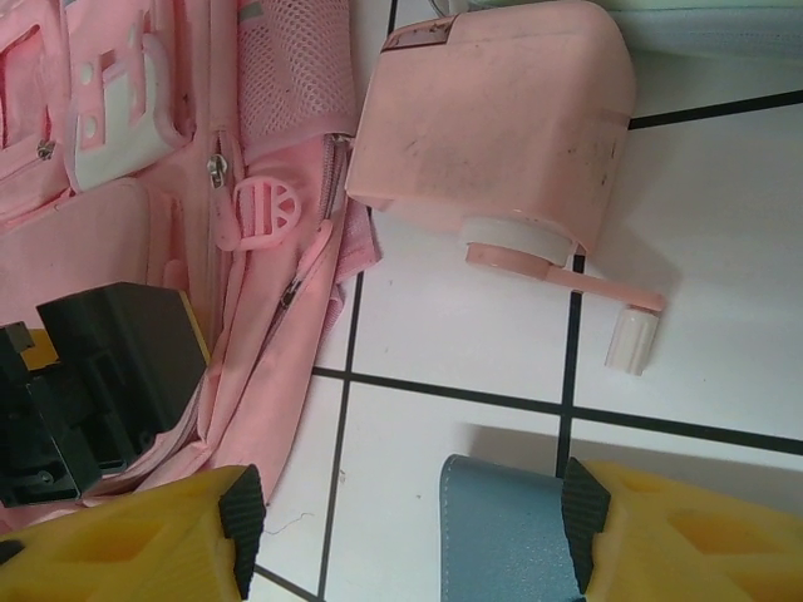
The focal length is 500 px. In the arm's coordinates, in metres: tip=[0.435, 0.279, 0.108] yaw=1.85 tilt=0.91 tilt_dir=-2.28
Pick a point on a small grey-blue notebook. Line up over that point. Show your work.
Small grey-blue notebook: pixel (502, 533)
Going straight down, the gripper lands at: (569, 462)
Offset right in the picture ≈ -0.017 m
Offset up in the picture ≈ -0.021 m
Picture right, in the arm's axes = (cos(yaw), sin(yaw)) = (cos(1.85), sin(1.85)) = (-0.276, 0.961)
Picture up, in the arm's axes = (-sin(yaw), cos(yaw)) = (-0.961, -0.276)
Move = offset right * picture right + offset up * picture up = -0.017 * (-0.276, 0.961) + (-0.021) * (-0.961, -0.276) = (0.025, -0.011) m
New position = tip + move = (0.435, 0.279) + (0.025, -0.011) = (0.460, 0.268) m
Distance to move = sqrt(0.025^2 + (-0.011)^2) = 0.027 m
Lined up before the move (within 0.02 m)? 0.027 >= 0.02, so no
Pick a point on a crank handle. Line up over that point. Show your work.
Crank handle: pixel (632, 341)
Going straight down, the gripper lands at: (569, 462)
Offset right in the picture ≈ 0.026 m
Offset up in the picture ≈ 0.038 m
Picture right, in the arm's axes = (cos(yaw), sin(yaw)) = (cos(1.85), sin(1.85)) = (-0.276, 0.961)
Picture up, in the arm's axes = (-sin(yaw), cos(yaw)) = (-0.961, -0.276)
Move = offset right * picture right + offset up * picture up = 0.026 * (-0.276, 0.961) + 0.038 * (-0.961, -0.276) = (-0.044, 0.014) m
New position = tip + move = (0.435, 0.279) + (-0.044, 0.014) = (0.391, 0.293) m
Distance to move = sqrt((-0.044)^2 + 0.014^2) = 0.046 m
Lined up before the move (within 0.02 m)? 0.046 >= 0.02, so no
